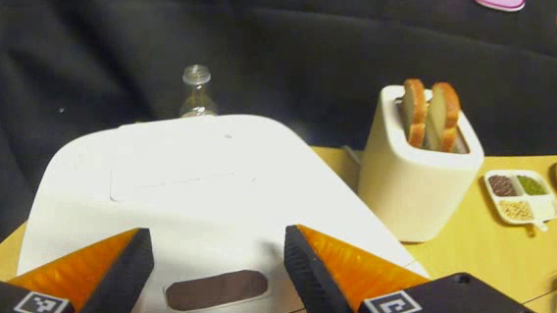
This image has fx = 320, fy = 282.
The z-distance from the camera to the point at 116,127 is 692 millimetres.
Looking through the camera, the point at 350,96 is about 614 millimetres away.
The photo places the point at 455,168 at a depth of 316 millimetres.
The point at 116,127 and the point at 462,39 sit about 821 millimetres from each other.
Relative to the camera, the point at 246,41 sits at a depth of 549 millimetres.
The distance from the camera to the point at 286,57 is 568 millimetres.
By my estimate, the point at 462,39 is 523 millimetres from the camera.
